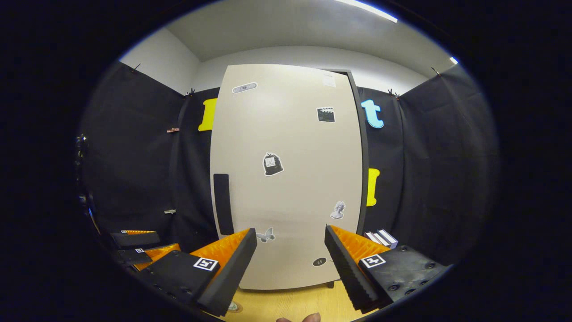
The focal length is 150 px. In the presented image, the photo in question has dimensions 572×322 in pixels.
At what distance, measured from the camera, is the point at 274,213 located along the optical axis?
29.9 centimetres

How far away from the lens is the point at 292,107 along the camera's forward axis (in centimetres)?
29.6

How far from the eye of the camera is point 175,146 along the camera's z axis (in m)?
0.788

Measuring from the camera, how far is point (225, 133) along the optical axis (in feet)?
0.964

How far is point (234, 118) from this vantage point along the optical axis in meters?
0.294

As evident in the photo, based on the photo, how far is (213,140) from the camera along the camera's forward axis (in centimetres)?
29.2

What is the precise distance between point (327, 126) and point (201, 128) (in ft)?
2.799

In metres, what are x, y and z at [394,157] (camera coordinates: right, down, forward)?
(0.676, -0.052, 0.715)

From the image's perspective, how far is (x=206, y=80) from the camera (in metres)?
0.854

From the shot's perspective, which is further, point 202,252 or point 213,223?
point 213,223

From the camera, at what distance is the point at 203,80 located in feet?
2.805

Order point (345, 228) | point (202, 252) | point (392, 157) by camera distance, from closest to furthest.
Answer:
point (202, 252) → point (345, 228) → point (392, 157)

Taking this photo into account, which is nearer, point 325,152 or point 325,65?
point 325,152

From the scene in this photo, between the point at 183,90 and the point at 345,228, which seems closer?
the point at 345,228

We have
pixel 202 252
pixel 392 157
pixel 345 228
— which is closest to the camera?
pixel 202 252

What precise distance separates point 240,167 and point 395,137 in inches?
36.33

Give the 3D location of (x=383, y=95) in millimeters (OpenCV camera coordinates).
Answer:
(690, -555, 735)

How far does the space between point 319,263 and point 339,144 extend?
0.353 m

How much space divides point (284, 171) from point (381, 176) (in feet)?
2.384

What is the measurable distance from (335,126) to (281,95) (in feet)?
0.485

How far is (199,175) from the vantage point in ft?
2.607

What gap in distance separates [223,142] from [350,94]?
0.327 metres

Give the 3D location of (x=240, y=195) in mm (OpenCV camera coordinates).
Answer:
(-102, 76, 295)
